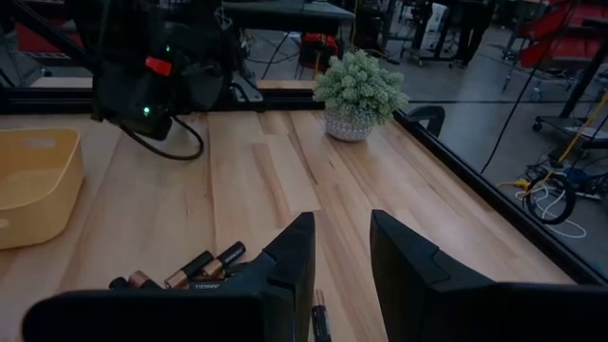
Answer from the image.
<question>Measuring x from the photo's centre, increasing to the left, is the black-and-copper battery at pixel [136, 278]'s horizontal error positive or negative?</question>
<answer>positive</answer>
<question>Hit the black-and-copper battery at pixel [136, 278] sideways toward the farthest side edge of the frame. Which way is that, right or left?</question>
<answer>right</answer>
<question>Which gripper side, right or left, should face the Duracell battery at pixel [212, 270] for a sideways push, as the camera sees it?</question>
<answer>left</answer>
